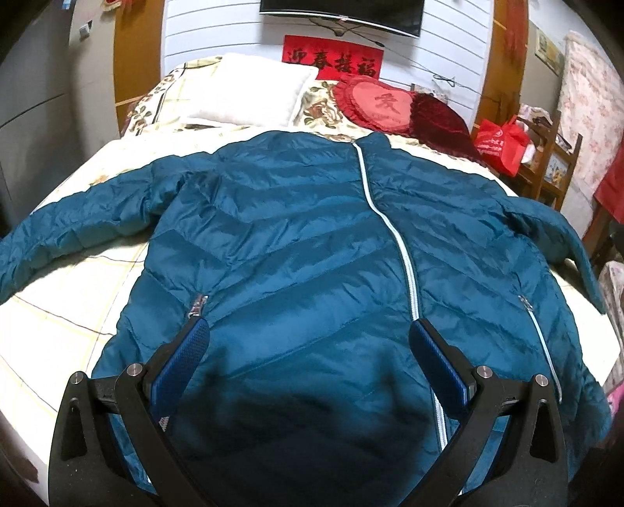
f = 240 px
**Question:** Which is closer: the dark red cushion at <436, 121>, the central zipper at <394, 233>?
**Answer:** The central zipper

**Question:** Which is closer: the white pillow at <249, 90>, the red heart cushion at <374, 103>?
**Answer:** The white pillow

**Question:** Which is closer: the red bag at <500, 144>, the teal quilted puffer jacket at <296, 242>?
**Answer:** The teal quilted puffer jacket

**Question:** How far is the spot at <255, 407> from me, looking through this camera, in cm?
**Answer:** 11.7 centimetres

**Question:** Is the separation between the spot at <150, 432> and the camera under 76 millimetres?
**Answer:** Yep

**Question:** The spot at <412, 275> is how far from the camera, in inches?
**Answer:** 7.8 inches

